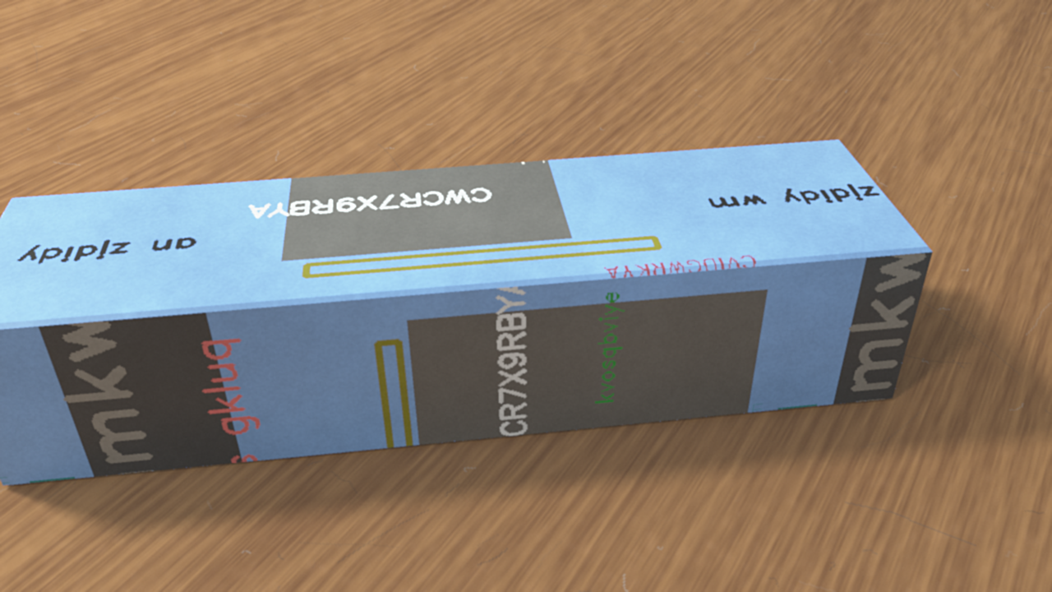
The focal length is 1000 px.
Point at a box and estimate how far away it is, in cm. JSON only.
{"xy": [444, 306], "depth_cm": 18.4}
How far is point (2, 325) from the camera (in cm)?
17.5
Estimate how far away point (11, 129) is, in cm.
32.3
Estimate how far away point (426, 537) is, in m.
0.185
